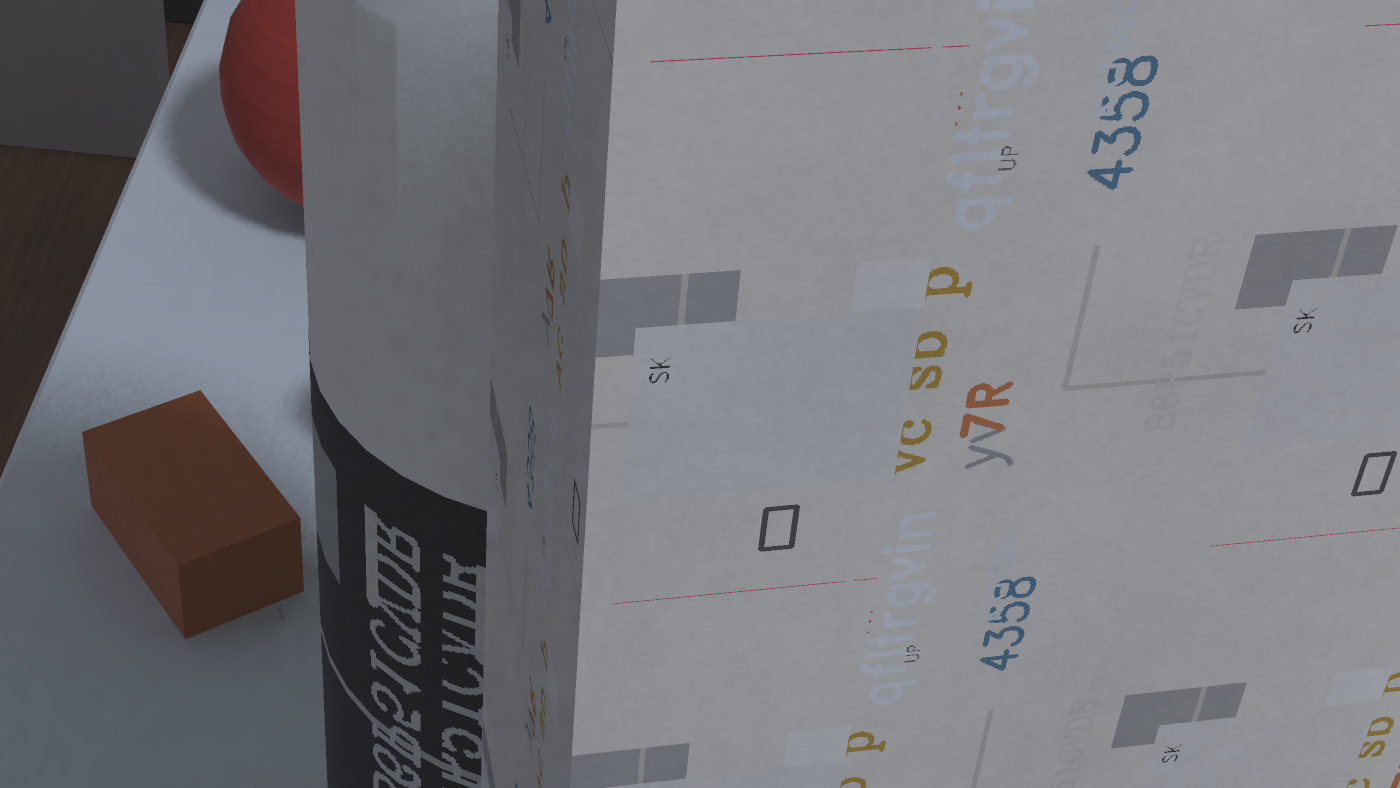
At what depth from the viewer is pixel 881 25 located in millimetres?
177

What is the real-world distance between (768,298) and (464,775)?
21.1cm

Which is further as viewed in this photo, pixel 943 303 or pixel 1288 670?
pixel 1288 670

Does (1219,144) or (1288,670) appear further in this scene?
(1288,670)

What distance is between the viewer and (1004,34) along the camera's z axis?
180 millimetres

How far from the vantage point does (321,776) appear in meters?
0.505

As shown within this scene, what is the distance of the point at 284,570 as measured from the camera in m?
0.538

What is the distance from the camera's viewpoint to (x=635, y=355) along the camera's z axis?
0.194m

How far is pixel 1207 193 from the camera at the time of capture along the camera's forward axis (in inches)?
7.66

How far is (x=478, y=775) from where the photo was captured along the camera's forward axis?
15.17 inches

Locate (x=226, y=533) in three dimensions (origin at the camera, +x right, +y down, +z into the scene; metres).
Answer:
(-0.104, 0.031, 0.525)

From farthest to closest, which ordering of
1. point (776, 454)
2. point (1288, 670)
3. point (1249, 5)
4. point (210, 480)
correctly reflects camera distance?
point (210, 480) → point (1288, 670) → point (776, 454) → point (1249, 5)

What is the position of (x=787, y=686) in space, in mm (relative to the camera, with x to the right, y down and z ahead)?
(8, 27, 224)

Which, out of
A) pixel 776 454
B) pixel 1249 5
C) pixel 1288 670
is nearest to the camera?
pixel 1249 5

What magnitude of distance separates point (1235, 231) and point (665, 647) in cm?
6.3

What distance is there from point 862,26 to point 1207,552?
73mm

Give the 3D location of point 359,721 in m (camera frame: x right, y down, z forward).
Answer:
(-0.057, 0.055, 0.399)

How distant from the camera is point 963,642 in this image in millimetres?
225

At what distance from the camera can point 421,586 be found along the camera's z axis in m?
0.363

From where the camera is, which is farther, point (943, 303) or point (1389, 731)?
point (1389, 731)

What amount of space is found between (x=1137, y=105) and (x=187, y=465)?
38.6cm

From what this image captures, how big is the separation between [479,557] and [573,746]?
13.2cm

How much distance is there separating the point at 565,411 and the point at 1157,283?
53mm
